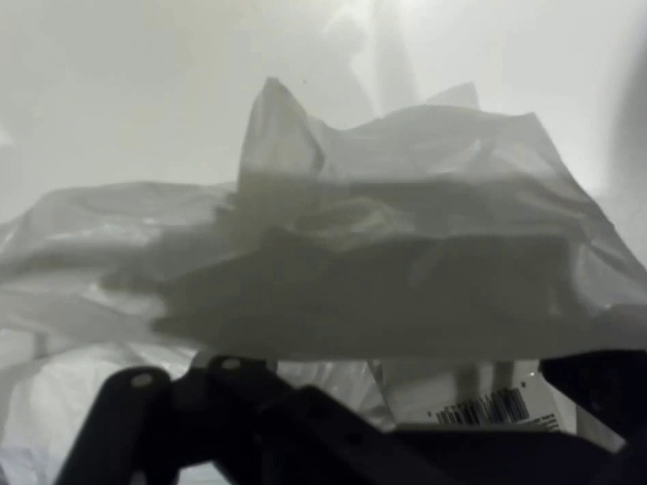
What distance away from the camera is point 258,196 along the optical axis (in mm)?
180

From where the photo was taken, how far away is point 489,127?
17.0cm

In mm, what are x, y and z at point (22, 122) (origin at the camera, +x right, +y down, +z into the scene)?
(-108, -43, 180)

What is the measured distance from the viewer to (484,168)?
0.169 metres

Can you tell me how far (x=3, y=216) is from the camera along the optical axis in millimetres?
196

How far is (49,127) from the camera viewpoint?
0.180 meters

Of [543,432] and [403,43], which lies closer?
[543,432]

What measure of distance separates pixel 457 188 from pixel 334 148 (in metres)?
0.044

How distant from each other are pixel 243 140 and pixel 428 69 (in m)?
0.067

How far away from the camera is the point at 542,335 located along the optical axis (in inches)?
6.31

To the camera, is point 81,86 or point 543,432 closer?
point 543,432

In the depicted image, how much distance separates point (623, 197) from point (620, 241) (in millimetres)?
15

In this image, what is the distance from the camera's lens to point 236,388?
10.6 centimetres

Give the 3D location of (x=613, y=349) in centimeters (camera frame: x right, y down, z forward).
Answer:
(7.3, 2.7, 12.6)

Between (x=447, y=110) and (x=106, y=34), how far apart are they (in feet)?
0.386

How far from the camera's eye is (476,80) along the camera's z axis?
0.163m
